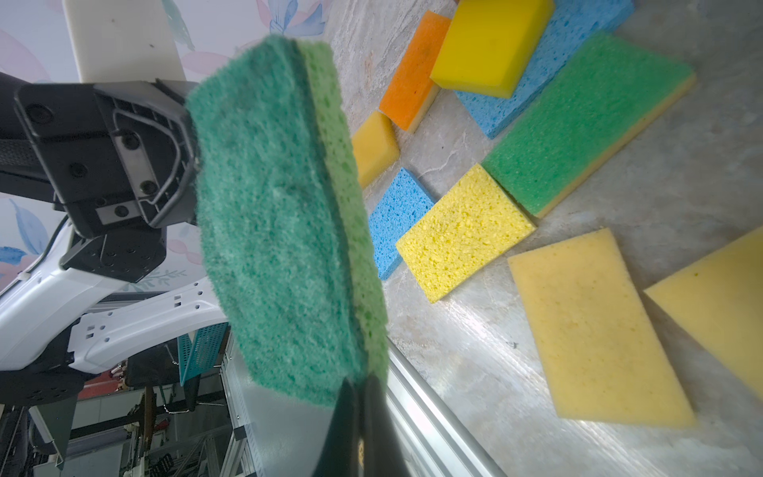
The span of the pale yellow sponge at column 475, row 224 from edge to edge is seventy-four millimetres.
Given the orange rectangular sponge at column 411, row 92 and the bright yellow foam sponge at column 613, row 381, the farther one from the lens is the orange rectangular sponge.
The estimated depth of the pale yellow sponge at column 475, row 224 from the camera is two hundred fifty-five millimetres.
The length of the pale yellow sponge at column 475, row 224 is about one hundred nineteen millimetres.
